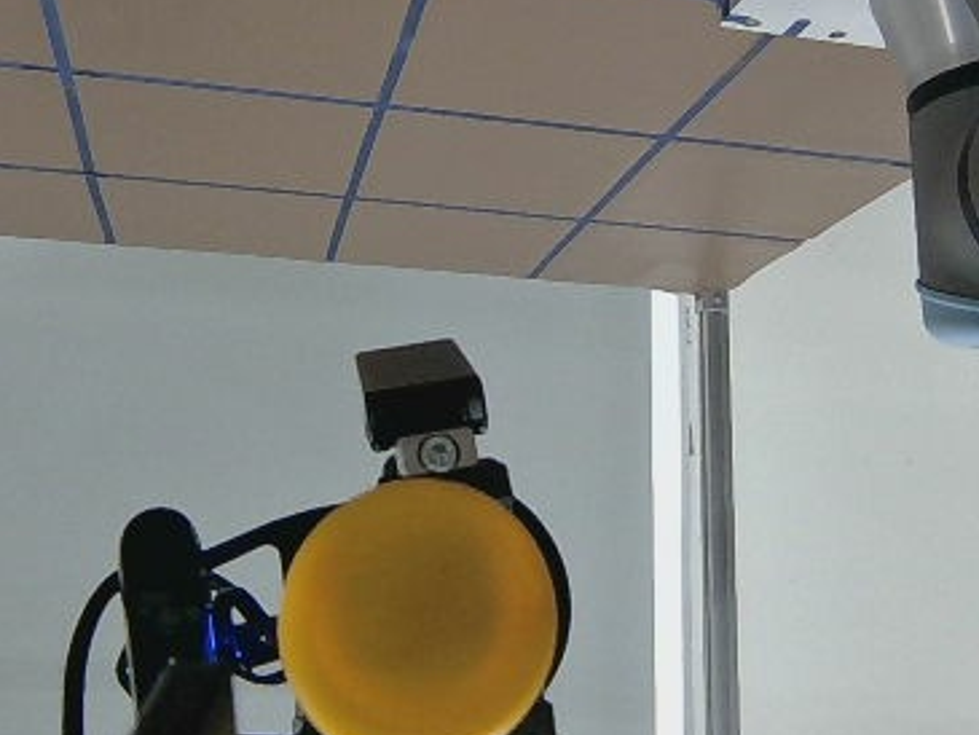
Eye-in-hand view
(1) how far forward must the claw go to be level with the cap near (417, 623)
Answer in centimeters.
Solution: About 2.3 cm.
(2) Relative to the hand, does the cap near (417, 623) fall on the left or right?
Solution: Left.
